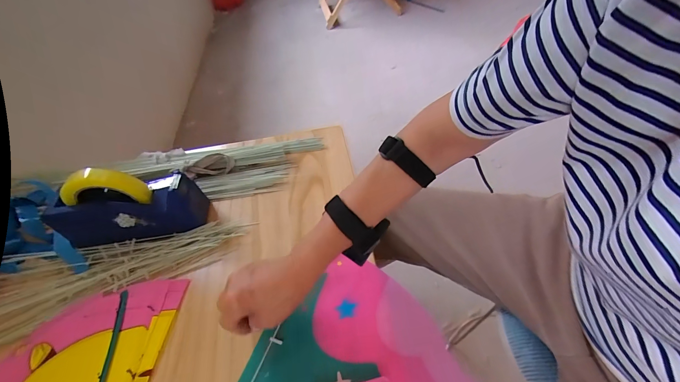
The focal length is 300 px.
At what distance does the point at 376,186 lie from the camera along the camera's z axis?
1.097 ft

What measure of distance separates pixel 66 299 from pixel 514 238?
2.189 ft

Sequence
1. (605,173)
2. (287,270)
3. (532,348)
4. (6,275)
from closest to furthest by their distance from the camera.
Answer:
(605,173), (287,270), (532,348), (6,275)

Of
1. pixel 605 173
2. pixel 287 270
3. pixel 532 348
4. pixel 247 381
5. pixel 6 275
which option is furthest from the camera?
pixel 6 275

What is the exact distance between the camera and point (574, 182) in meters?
0.248

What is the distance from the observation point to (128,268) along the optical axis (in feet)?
1.475

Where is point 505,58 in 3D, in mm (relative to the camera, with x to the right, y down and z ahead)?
(133, -107, 238)

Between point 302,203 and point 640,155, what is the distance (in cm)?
42.1

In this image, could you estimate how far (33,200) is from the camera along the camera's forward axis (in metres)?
0.556

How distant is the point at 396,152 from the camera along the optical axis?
0.318 m

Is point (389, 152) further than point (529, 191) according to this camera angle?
No

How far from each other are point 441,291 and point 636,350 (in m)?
0.655

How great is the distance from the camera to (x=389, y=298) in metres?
0.410

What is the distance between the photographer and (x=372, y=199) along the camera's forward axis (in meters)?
0.336

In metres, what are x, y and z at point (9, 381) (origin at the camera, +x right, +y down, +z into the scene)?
(-0.414, 0.239, 0.370)

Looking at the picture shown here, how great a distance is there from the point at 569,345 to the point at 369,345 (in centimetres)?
23.1

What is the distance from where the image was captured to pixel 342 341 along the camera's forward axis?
381mm

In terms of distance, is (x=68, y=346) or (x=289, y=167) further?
(x=289, y=167)

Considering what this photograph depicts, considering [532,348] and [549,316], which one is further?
[532,348]

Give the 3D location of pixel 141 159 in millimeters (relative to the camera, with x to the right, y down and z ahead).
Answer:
(-422, -67, 628)

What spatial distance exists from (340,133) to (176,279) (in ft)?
1.339

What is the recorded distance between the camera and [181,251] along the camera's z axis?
46.4 centimetres

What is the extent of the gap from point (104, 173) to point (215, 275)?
0.212 metres
